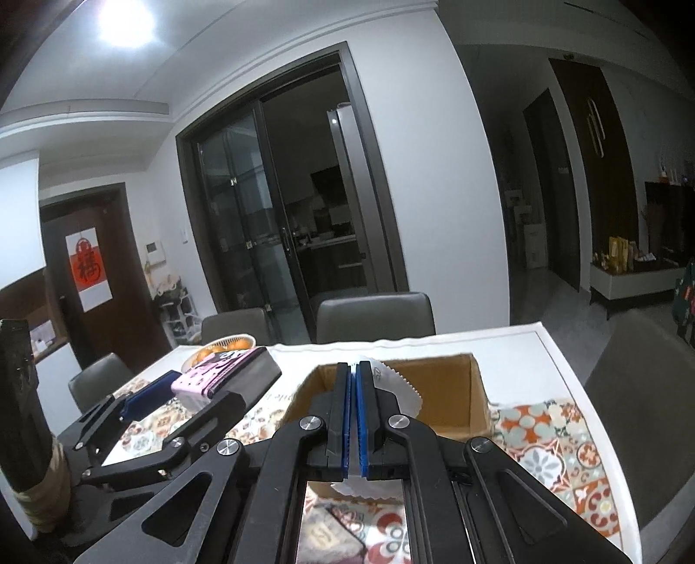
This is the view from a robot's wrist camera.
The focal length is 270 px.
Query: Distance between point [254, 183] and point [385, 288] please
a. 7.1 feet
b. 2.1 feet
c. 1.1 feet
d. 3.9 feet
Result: d
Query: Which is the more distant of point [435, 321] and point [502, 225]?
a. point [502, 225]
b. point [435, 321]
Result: b
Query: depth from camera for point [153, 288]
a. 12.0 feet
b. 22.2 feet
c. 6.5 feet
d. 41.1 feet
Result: c
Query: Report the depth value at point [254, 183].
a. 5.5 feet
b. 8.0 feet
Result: a
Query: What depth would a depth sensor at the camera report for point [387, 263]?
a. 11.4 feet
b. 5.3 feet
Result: b
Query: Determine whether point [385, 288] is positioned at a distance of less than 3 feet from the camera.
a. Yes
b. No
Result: b
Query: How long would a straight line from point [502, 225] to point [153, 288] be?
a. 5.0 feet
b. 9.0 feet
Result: b
